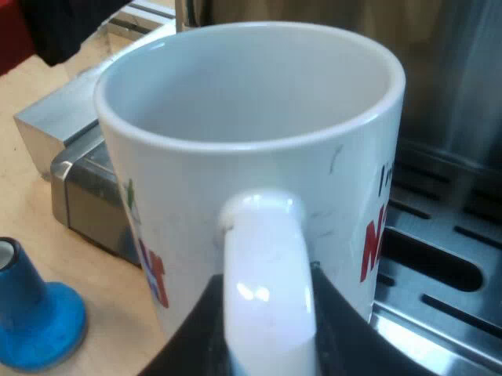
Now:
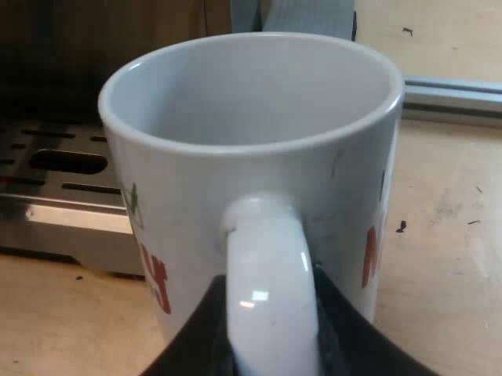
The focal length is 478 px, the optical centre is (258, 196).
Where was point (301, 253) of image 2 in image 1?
moved
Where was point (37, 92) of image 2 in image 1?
hidden
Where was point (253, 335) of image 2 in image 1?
moved
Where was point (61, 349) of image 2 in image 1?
out of view
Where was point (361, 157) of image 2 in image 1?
moved
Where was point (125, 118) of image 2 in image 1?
moved
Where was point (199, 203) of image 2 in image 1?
moved
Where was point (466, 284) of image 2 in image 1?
out of view
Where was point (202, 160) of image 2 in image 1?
moved
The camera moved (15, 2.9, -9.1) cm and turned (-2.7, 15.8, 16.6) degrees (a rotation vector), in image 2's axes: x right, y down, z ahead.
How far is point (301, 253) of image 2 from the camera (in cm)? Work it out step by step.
In image 1: it moved, so can't triangulate
Estimated depth ≈ 9.3 cm
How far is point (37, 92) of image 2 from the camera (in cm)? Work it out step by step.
In image 1: hidden, so can't triangulate
Estimated depth ≈ 39.1 cm
